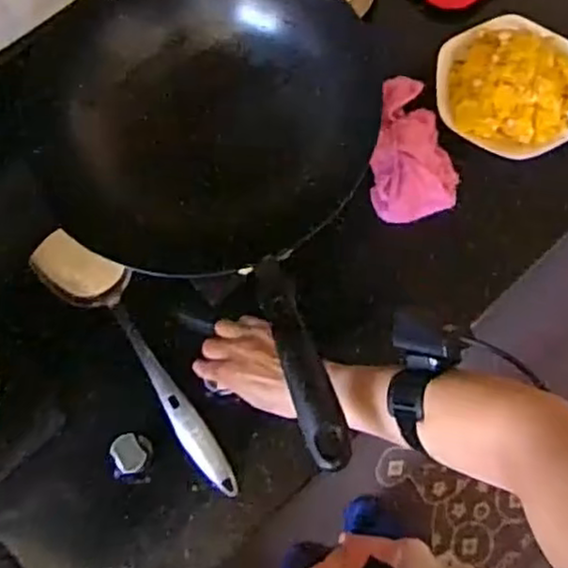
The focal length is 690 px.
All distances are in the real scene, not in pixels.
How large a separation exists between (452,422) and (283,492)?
1.012 ft

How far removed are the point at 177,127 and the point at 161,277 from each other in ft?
0.571

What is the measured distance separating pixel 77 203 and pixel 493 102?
494 mm

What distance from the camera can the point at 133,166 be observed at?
2.572 ft

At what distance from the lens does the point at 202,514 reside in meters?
0.767

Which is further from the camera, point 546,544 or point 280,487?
point 280,487

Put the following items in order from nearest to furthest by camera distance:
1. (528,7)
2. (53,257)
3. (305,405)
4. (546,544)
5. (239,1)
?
(546,544) → (305,405) → (239,1) → (53,257) → (528,7)

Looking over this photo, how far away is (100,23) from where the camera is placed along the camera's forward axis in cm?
74.4

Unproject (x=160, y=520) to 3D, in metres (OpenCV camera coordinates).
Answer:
(-0.125, 0.242, 0.770)

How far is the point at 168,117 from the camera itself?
2.550ft

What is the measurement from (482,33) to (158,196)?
44.4cm

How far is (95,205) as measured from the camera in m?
0.790

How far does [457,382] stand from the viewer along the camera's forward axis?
51.7cm

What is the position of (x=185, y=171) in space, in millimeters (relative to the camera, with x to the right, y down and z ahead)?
(-112, -131, 799)

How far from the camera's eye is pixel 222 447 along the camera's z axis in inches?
30.23

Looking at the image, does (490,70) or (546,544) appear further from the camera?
(490,70)

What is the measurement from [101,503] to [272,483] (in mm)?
178

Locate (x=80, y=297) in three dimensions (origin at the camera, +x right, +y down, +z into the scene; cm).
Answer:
(-22.3, 1.1, 80.3)

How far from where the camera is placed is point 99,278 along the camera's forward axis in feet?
2.655

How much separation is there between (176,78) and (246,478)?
17.28 inches

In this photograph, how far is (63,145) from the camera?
783 millimetres

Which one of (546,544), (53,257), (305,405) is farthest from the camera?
(53,257)

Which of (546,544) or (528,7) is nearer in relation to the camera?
(546,544)
